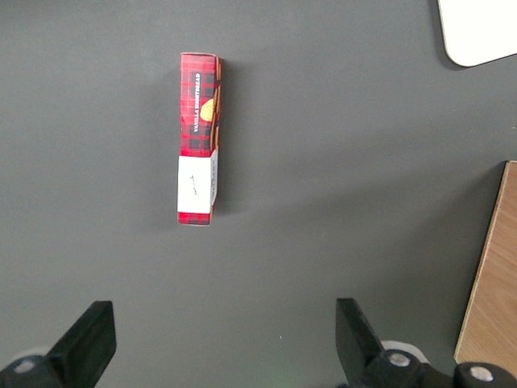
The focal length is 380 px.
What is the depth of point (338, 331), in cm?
14.6
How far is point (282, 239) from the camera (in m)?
0.595
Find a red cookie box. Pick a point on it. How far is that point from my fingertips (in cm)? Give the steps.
Where the fingertips would meet: at (222, 302), depth ≈ 16.3 cm
Red cookie box: at (199, 140), depth ≈ 45.9 cm
Forward = object depth - fingertip depth = 45.9 - 16.3 = 29.6 cm
Right of the fingertips ≈ -5.0 cm
Down from the fingertips ≈ -10.1 cm
Total distance = √(forward² + right² + down²) = √(29.6² + (-5.0)² + (-10.1)²) = 31.7 cm
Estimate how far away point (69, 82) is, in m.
0.533
